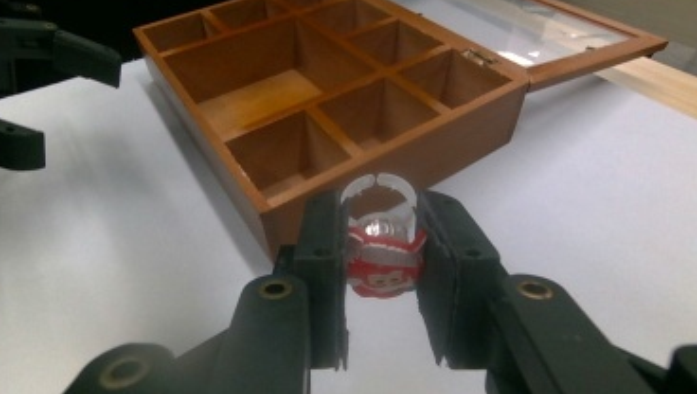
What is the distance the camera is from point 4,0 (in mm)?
245

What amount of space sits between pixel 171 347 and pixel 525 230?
0.678ft

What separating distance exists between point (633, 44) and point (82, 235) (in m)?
0.44

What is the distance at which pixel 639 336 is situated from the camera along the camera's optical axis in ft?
0.65

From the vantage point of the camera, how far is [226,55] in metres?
0.34

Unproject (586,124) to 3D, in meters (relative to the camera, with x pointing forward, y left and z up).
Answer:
(0.311, -0.179, 0.055)

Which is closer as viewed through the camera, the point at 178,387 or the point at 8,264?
the point at 178,387

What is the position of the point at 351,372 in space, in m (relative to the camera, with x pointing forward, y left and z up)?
(0.194, -0.001, -0.083)

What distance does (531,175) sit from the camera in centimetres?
27.8

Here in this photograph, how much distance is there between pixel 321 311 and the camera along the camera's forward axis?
0.07 meters

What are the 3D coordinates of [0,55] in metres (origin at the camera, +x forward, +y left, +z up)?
(0.232, 0.200, 0.081)

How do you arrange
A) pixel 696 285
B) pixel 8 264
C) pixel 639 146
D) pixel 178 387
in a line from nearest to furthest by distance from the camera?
pixel 178 387
pixel 696 285
pixel 8 264
pixel 639 146

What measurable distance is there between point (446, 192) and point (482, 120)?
51 millimetres

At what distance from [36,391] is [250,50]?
0.28m

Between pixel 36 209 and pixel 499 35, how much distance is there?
1.368 feet

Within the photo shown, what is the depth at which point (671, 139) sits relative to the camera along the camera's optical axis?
11.60 inches

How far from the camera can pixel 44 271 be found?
0.789ft

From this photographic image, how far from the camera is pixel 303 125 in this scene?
261 millimetres

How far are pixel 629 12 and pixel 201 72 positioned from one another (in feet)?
5.11

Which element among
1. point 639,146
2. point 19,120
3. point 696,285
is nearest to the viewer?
point 696,285

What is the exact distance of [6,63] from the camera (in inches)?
9.28

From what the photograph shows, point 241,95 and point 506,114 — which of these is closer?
point 506,114

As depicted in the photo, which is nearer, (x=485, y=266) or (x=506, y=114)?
(x=485, y=266)
